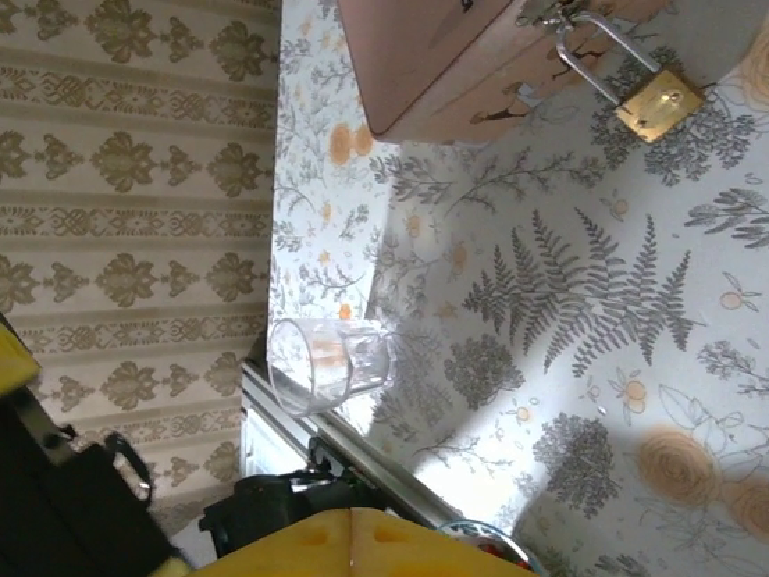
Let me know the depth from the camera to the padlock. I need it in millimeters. 250 millimetres
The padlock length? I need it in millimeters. 73 millimetres
